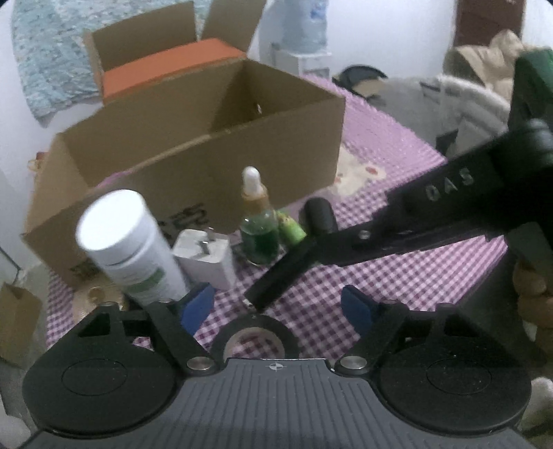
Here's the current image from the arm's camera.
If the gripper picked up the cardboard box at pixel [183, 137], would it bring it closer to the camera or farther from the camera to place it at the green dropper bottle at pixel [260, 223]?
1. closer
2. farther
1.
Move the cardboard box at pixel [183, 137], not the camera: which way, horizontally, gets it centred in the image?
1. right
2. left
1.
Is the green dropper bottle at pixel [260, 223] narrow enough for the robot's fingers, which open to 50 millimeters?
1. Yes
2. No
1.
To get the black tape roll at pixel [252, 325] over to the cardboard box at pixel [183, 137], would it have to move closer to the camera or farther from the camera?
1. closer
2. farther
2.
